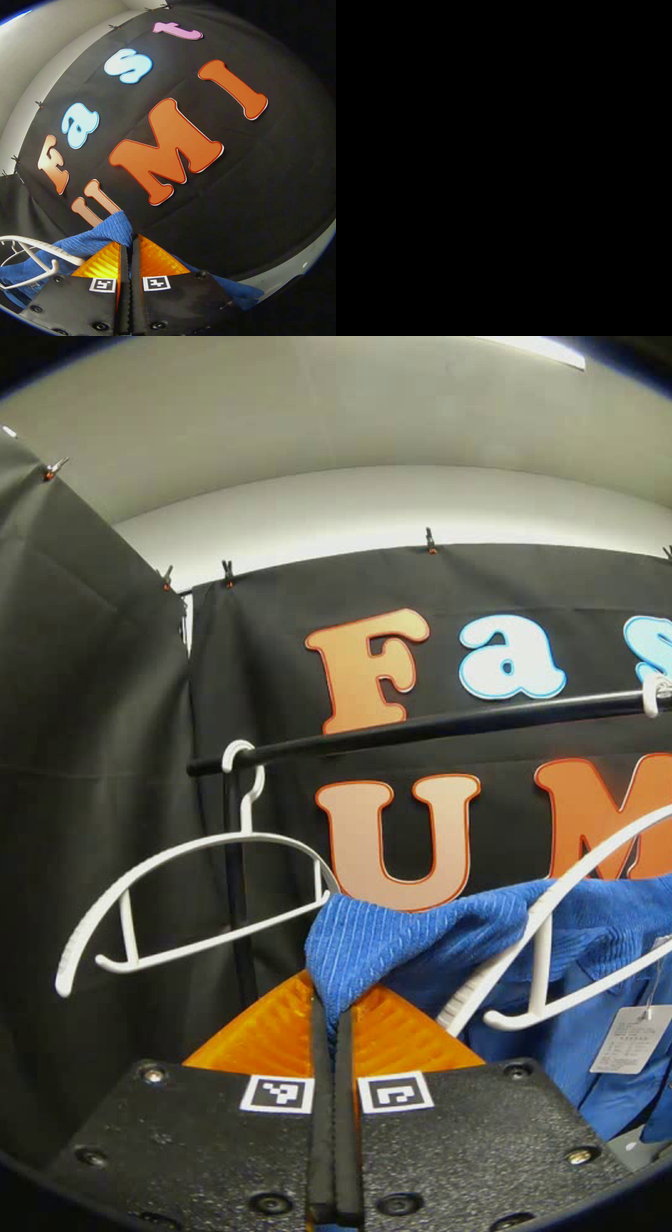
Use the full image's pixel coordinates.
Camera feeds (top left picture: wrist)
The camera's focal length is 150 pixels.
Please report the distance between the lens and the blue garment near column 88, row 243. About 117 mm from the camera.
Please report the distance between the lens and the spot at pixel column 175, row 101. About 532 mm from the camera.
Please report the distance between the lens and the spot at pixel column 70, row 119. About 603 mm from the camera.
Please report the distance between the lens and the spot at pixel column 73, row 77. About 589 mm from the camera.
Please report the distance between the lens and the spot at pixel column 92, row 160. About 603 mm from the camera.
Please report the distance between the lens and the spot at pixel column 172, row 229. About 627 mm from the camera.
